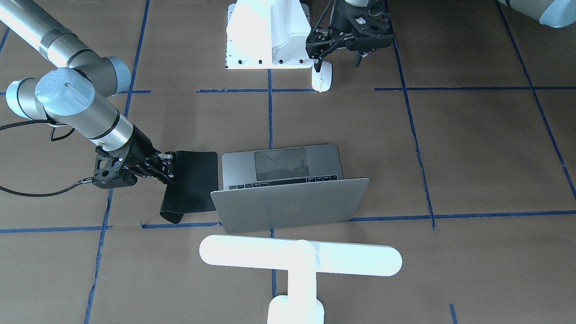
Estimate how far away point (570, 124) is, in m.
1.004
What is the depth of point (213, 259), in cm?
46.0
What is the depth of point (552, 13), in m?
0.702
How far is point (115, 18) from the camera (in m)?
1.080
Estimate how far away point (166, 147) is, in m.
0.908
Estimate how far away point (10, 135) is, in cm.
89.5
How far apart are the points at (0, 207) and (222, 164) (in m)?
0.530
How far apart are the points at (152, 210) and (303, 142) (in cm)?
42.2
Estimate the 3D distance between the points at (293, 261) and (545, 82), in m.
1.069
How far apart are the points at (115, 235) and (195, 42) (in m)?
0.625
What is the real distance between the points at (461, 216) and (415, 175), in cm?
15.2
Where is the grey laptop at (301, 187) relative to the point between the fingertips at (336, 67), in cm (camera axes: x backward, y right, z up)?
9.6, -7.8, -26.3
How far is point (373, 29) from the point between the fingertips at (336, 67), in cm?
18.0
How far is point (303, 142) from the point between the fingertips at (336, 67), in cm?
24.0
